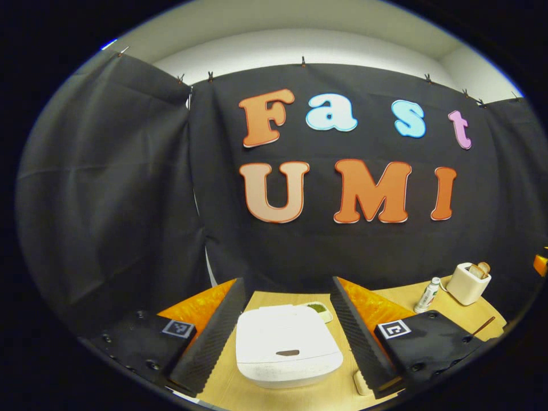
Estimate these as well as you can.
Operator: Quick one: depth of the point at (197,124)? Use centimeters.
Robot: 90.1 centimetres
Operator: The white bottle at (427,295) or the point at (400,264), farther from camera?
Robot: the point at (400,264)
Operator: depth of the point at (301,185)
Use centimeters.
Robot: 80.4 centimetres
